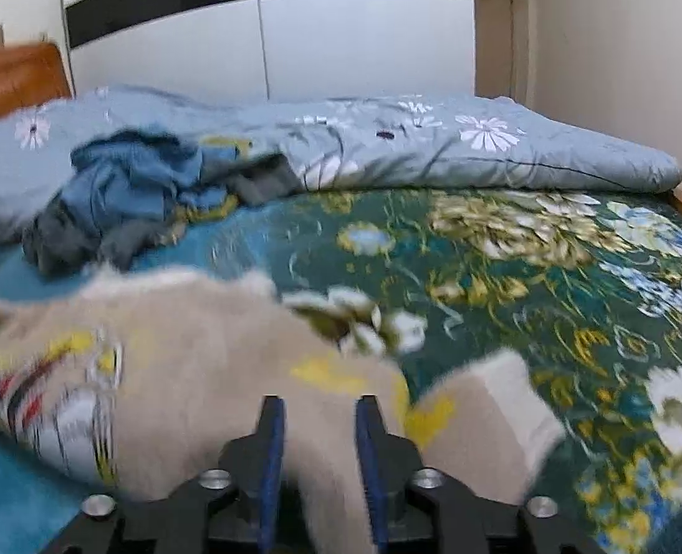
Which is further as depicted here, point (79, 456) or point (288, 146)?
point (288, 146)

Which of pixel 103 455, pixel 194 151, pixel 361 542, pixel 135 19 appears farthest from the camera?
pixel 135 19

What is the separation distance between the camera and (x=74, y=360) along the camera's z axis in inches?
8.93

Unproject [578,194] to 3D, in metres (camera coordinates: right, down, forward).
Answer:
(0.443, -0.163, 0.605)

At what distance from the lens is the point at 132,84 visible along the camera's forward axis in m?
1.584

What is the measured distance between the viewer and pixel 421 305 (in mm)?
358

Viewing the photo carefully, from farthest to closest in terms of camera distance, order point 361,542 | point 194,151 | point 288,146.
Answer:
point 288,146 > point 194,151 > point 361,542

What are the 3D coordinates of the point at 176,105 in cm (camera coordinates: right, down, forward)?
(-68.2, -74.9, 141.4)

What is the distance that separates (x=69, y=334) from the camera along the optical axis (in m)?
0.261

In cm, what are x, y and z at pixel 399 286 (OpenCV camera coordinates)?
(5.9, 1.0, 38.5)

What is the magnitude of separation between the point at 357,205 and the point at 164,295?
349 mm

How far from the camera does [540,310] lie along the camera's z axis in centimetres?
33.8

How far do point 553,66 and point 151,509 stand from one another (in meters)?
3.387

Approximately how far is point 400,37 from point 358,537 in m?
1.959

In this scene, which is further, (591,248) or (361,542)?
(591,248)

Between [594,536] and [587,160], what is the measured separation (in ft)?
2.165

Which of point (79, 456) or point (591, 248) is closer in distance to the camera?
point (79, 456)

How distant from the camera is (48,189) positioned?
64.8cm

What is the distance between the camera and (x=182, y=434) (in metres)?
0.173

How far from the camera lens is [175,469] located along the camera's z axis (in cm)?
16.3

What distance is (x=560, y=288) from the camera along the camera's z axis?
365 millimetres

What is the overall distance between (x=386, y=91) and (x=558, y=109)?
1.704 metres

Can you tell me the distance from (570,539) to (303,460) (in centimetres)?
13.0
